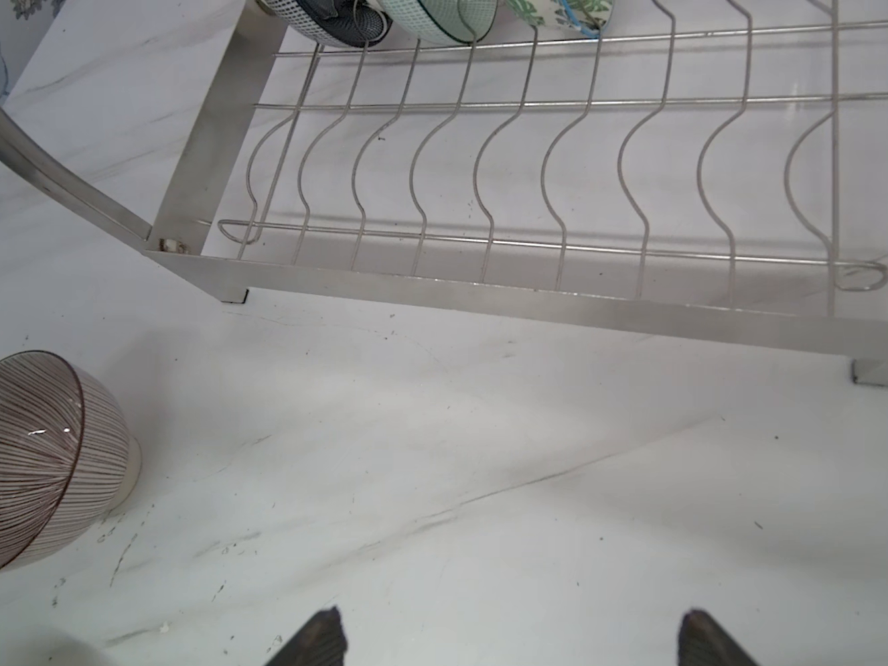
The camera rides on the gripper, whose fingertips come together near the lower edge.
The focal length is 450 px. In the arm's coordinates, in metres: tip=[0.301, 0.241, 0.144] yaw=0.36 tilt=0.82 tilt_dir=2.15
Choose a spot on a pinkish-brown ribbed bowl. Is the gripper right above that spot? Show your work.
Pinkish-brown ribbed bowl: at (23, 461)
Going straight down, the gripper lands at: (564, 585)
Gap right in the picture ≈ -0.331 m
Gap up in the picture ≈ 0.064 m
Picture right, in the arm's axes = (cos(yaw), sin(yaw)) = (cos(0.36), sin(0.36)) = (0.936, 0.352)
Picture up, in the arm's axes = (-sin(yaw), cos(yaw)) = (-0.352, 0.936)
Move = gap right × picture right + gap up × picture up = -0.331 × (0.936, 0.352) + 0.064 × (-0.352, 0.936) = (-0.332, -0.057) m
New position = tip + move = (0.301, 0.241) + (-0.332, -0.057) = (-0.031, 0.184) m
Length of the move = √((-0.332)² + (-0.057)²) = 0.337 m
Lined up (within 0.02 m)? 0.337 ≥ 0.02, so no
